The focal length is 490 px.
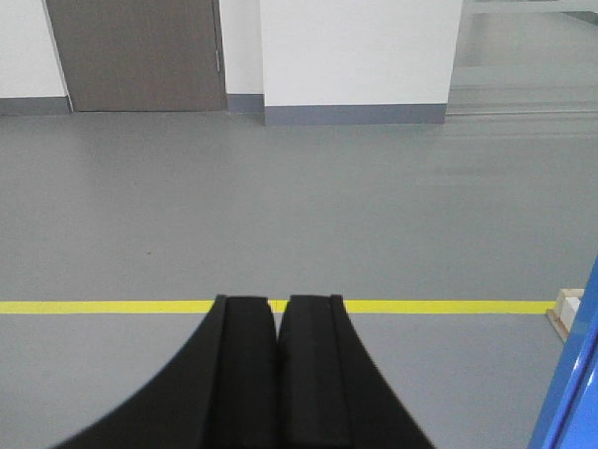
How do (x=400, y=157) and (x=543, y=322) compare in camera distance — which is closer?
(x=543, y=322)

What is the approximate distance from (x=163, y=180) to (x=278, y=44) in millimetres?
902

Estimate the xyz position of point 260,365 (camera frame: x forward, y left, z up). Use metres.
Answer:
(0.100, 0.008, -0.028)

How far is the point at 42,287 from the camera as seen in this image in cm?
151.9

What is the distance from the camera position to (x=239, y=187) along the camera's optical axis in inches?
80.43

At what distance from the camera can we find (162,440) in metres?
0.075

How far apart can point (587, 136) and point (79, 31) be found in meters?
2.672

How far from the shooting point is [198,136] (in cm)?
251.8

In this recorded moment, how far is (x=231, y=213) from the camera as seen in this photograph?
6.140ft

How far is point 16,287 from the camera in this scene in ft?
4.989

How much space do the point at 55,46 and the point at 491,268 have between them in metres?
2.513

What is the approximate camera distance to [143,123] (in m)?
2.693

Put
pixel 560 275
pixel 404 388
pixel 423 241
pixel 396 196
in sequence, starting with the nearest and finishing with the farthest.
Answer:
1. pixel 404 388
2. pixel 560 275
3. pixel 423 241
4. pixel 396 196

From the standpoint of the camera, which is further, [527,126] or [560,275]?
[527,126]

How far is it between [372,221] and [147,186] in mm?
964

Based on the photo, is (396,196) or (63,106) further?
(63,106)

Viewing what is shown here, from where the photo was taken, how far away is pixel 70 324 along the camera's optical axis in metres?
1.378

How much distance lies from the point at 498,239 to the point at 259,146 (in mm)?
1193

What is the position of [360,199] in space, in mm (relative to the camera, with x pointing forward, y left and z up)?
(1945, -242, 101)

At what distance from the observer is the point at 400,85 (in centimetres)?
250.1

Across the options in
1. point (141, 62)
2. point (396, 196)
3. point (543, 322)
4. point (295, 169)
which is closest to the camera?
point (543, 322)

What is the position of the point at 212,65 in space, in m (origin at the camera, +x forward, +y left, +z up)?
(2.694, 0.487, 0.890)

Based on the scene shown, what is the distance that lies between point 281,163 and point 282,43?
0.644 meters
